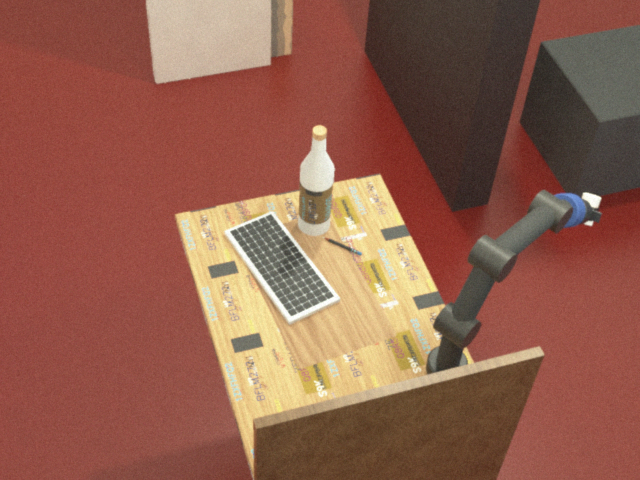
Tell me how far into the scene the keyboard at x=281, y=267 sits, measured from the camera. (in cm) Tell me briefly.
About 221 cm.
Which one is more distant from the lens: the bottle at x=316, y=187 or pixel x=275, y=135? Tell me briefly.
Pixel x=275, y=135 is further.
What's the z-distance of pixel x=50, y=313 from the camera? (in cm) Tell me briefly.
298 cm from the camera.
is pixel x=236, y=215 closer than 320 cm to the camera
Yes
Tell me the distance from the viewpoint to pixel x=297, y=315. (in cm) Tell me briefly.
213 cm from the camera.
what's the real distance the bottle at x=316, y=187 to the keyboard at x=281, y=267
(in cm) Tell me briefly.
Just about 20 cm.
How far is pixel x=265, y=241 to pixel x=50, y=313? (in cm) Tell me briefly.
Best guess: 103 cm.
Estimate the real-world distance between pixel x=545, y=213 and pixel x=275, y=135. (in cm) Tell me briefly.
They're about 170 cm apart.
